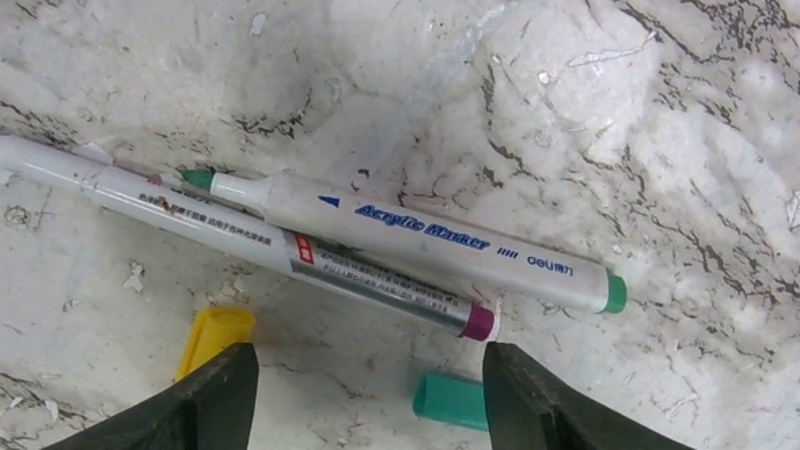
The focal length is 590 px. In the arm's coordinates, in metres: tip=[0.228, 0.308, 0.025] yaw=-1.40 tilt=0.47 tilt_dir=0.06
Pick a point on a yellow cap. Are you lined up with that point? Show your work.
Yellow cap: at (223, 325)
Where the gripper would land: (370, 330)
Error right in the image ≈ -0.038 m
Error up in the image ≈ 0.005 m
Image right, in the arm's axes = (cos(yaw), sin(yaw)) = (cos(-1.40), sin(-1.40)) = (0.170, -0.985)
Image up, in the arm's axes = (-sin(yaw), cos(yaw)) = (0.985, 0.170)
Move = error right × image right + error up × image up = -0.038 × (0.170, -0.985) + 0.005 × (0.985, 0.170) = (-0.002, 0.038) m
Target = tip + move = (0.228, 0.308) + (-0.002, 0.038) = (0.226, 0.346) m
Length of the move = √((-0.002)² + 0.038²) = 0.038 m
Lined up (within 0.02 m)? 0.038 ≥ 0.02, so no
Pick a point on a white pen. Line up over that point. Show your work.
White pen: at (303, 257)
Where the gripper would land: (370, 330)
Error right in the image ≈ -0.015 m
Error up in the image ≈ 0.025 m
Image right, in the arm's axes = (cos(yaw), sin(yaw)) = (cos(-1.40), sin(-1.40)) = (0.170, -0.985)
Image up, in the arm's axes = (-sin(yaw), cos(yaw)) = (0.985, 0.170)
Move = error right × image right + error up × image up = -0.015 × (0.170, -0.985) + 0.025 × (0.985, 0.170) = (0.022, 0.019) m
Target = tip + move = (0.228, 0.308) + (0.022, 0.019) = (0.250, 0.327) m
Length of the move = √(0.022² + 0.019²) = 0.029 m
Lined up already (within 0.02 m)? 0.029 ≥ 0.02, so no
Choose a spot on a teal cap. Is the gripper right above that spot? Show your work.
Teal cap: at (447, 399)
Where the gripper would land: (370, 330)
Error right in the image ≈ 0.021 m
Error up in the image ≈ -0.020 m
Image right, in the arm's axes = (cos(yaw), sin(yaw)) = (cos(-1.40), sin(-1.40)) = (0.170, -0.985)
Image up, in the arm's axes = (-sin(yaw), cos(yaw)) = (0.985, 0.170)
Move = error right × image right + error up × image up = 0.021 × (0.170, -0.985) + (-0.020) × (0.985, 0.170) = (-0.016, -0.024) m
Target = tip + move = (0.228, 0.308) + (-0.016, -0.024) = (0.212, 0.284) m
Length of the move = √((-0.016)² + (-0.024)²) = 0.029 m
Lined up (within 0.02 m)? 0.029 ≥ 0.02, so no
